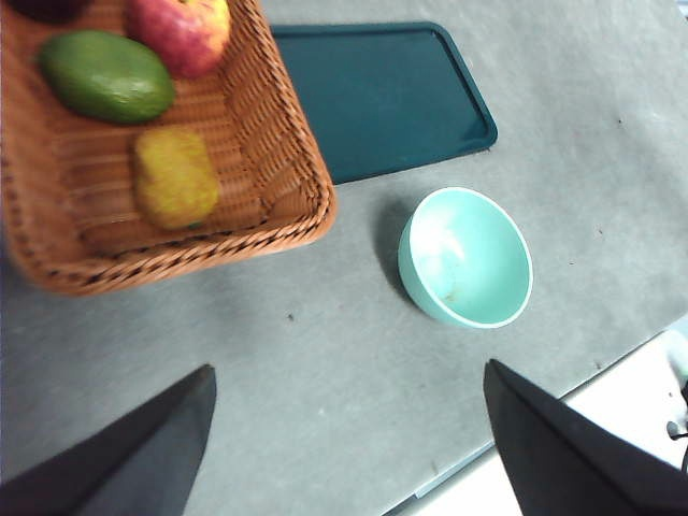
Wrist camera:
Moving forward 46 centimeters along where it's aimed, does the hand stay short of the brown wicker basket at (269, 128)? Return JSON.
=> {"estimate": false}
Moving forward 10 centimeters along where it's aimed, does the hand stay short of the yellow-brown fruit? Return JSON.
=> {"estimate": true}
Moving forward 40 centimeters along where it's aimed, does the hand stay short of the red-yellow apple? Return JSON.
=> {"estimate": false}
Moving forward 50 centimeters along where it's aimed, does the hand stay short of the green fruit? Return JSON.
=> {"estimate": false}
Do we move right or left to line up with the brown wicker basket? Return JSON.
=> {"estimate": "left"}
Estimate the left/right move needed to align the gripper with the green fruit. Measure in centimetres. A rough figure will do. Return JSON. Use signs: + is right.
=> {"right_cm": -16}
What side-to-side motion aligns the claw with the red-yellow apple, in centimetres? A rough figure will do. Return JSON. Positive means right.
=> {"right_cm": -12}
